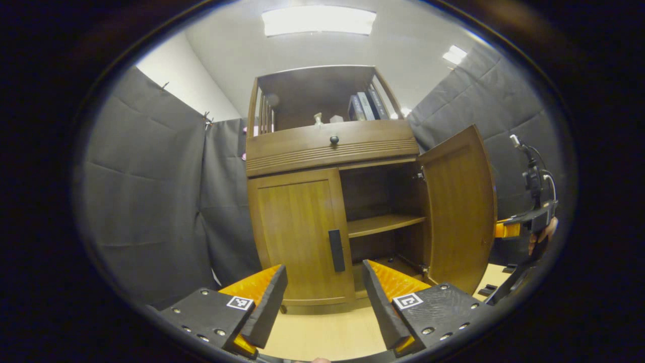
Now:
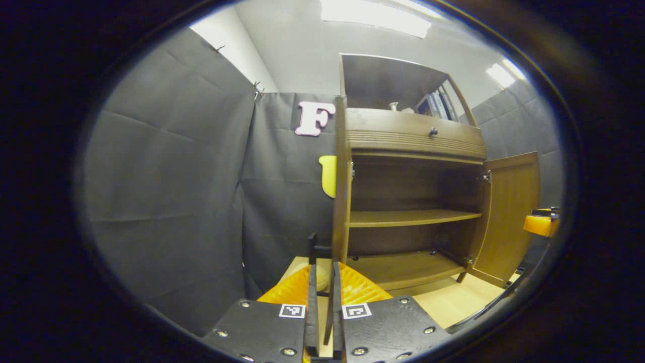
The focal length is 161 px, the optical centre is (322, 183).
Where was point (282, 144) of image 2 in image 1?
[232, 172]
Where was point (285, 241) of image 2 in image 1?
[248, 259]
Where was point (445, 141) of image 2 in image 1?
[354, 147]
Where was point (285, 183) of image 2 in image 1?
[237, 208]
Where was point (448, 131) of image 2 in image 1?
[359, 134]
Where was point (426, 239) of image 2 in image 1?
[382, 248]
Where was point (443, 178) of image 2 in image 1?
[388, 182]
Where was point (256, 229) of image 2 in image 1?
[222, 253]
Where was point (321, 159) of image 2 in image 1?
hidden
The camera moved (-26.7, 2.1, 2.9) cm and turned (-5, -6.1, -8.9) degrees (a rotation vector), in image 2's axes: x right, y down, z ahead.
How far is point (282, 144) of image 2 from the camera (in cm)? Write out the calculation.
Same point in image 1: (232, 172)
Lens distortion: too large to triangulate
Depth: about 113.1 cm
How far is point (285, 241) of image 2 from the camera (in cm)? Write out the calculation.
Same point in image 1: (248, 259)
Lens distortion: too large to triangulate
Depth: about 109.0 cm
